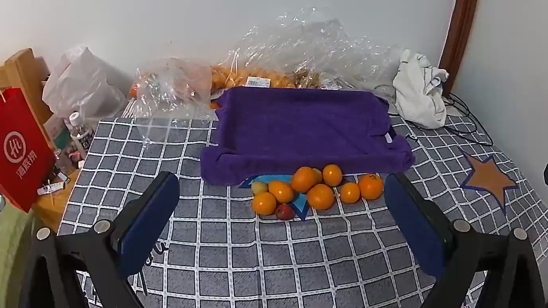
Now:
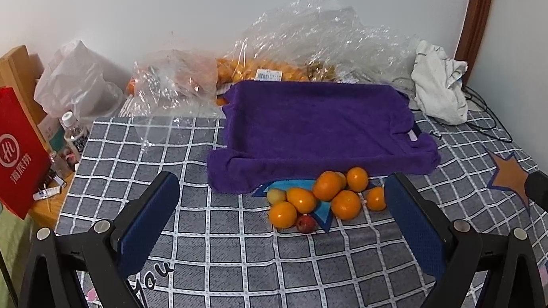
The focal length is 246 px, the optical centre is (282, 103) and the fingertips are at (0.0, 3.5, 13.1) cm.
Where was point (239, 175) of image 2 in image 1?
[228, 169]
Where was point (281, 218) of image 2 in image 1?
[262, 205]
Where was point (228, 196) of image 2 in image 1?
[218, 187]
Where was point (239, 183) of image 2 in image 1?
[228, 176]
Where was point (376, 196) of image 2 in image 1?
[348, 190]
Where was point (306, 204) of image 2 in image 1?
[285, 195]
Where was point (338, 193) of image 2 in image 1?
[313, 186]
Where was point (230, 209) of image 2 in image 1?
[219, 198]
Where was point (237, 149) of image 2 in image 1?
[227, 147]
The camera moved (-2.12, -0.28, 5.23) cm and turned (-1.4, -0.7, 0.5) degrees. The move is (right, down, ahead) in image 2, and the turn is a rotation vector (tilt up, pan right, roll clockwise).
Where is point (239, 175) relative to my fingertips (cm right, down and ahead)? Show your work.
Match in image 1: (228, 169)
Lens distortion: small
With the camera's turn undone = (228, 169) rotated by (1.4, 0.7, -0.5) degrees = (232, 163)
Shift in y = 163 − 175 = -12 px
Pixels from centre = 163 − 103 = 60 px
Depth = (focal length × move down − pixels from centre × move ahead) / shift = (246 × (-0.28) − 60 × 5.23) / (-12) = (-68.88 − 313.8) / (-12) = -382.68 / (-12) = 31.9 cm
Right of the camera ≈ -5.8 cm
Down from the camera ≈ 9.8 cm
From the fingertips = (right, down, depth) − fingertips = (-5.8, 9.8, 31.9) − (0.0, 3.5, 13.1) = (-5.8, 6.3, 18.8) cm
Would the fingertips close on that exact spot? no
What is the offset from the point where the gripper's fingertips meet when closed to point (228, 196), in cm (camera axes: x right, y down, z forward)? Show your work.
Match in image 1: (218, 187)
Lens distortion: small
With the camera's turn undone = (218, 187) rotated by (1.4, 0.7, -0.5) degrees = (222, 181)
Shift in y = 181 − 196 = -15 px
Pixels from centre = 181 − 103 = 78 px
Depth = (focal length × move down − pixels from centre × move ahead) / shift = (246 × (-0.28) − 78 × 5.23) / (-15) = (-68.88 − 407.94) / (-15) = -476.82 / (-15) = 31.8 cm
Right of the camera ≈ -7.4 cm
Down from the camera ≈ 12.9 cm
From the fingertips = (right, down, depth) − fingertips = (-7.4, 12.9, 31.8) − (0.0, 3.5, 13.1) = (-7.4, 9.4, 18.7) cm
Would the fingertips close on that exact spot? no
